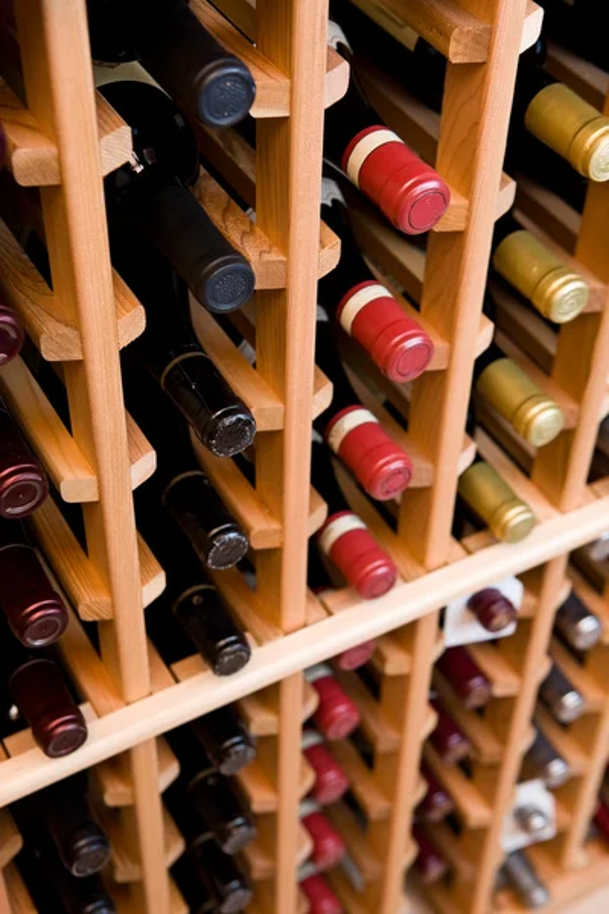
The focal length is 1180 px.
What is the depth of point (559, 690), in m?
1.158
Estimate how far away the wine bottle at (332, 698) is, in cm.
99.6
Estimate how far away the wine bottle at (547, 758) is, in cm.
120.9
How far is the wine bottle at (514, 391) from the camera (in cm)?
87.9
